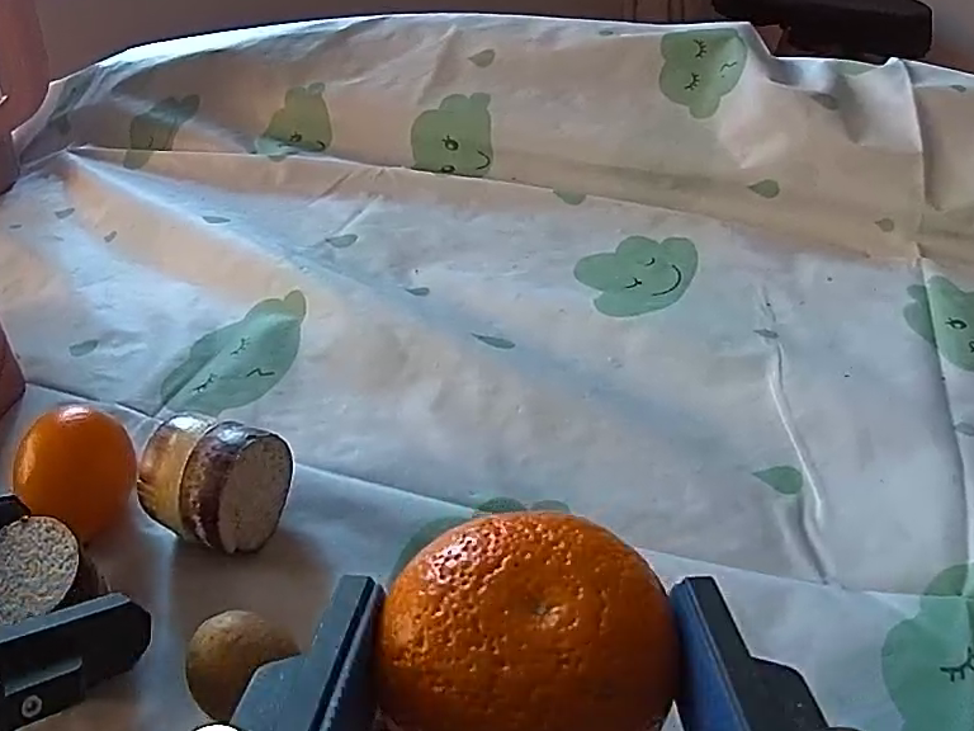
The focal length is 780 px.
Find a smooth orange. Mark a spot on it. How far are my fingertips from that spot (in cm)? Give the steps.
Where the fingertips would meet: at (527, 608), depth ≈ 12.9 cm
Smooth orange: at (523, 632), depth ≈ 9.8 cm
Ahead = object depth − fingertip depth = 9.8 − 12.9 = -3.1 cm
Right of the fingertips ≈ -0.1 cm
Down from the fingertips ≈ -0.5 cm
Total distance = √(ahead² + right² + down²) = √((-3.1)² + (-0.1)² + (-0.5)²) = 3.1 cm
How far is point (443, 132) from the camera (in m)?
0.36
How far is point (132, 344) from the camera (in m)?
0.27
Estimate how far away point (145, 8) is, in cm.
109.8
